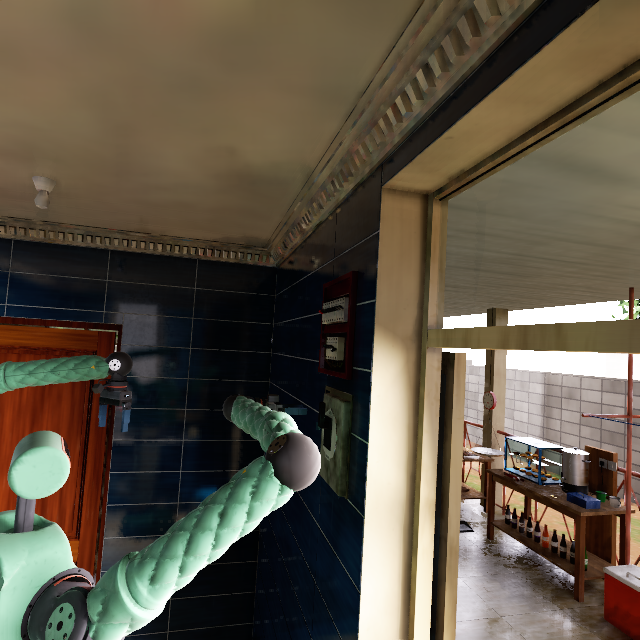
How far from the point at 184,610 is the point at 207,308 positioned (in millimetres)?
1949

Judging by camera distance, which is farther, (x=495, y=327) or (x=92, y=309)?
(x=92, y=309)

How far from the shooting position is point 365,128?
4.006 feet

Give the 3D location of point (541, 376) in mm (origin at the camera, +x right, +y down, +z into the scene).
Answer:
(4817, 1229, 9386)

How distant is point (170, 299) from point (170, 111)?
1750mm

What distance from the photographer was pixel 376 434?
3.941 ft

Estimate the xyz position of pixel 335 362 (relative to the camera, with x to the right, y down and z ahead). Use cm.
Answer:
(5.5, 15.0, 152.6)

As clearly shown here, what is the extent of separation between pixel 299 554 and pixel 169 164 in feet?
5.448

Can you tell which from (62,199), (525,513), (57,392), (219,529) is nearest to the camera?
(219,529)

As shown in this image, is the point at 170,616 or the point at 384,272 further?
the point at 170,616

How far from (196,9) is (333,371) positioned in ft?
3.453

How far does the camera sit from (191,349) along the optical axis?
2854 mm

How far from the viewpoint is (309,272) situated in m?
2.047

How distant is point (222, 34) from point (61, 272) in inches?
89.23

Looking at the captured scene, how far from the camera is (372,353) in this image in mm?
1212

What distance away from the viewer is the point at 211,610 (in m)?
2.812

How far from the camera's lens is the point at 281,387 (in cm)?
252.7

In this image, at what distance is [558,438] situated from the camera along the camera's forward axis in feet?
28.938

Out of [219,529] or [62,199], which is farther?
[62,199]

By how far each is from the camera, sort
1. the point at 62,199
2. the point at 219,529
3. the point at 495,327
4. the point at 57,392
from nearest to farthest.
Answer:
1. the point at 219,529
2. the point at 495,327
3. the point at 62,199
4. the point at 57,392

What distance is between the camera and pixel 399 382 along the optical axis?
4.023 ft

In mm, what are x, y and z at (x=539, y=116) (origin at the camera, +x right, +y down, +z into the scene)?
(424, -393, 833)

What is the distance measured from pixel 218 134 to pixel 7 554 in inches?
47.52
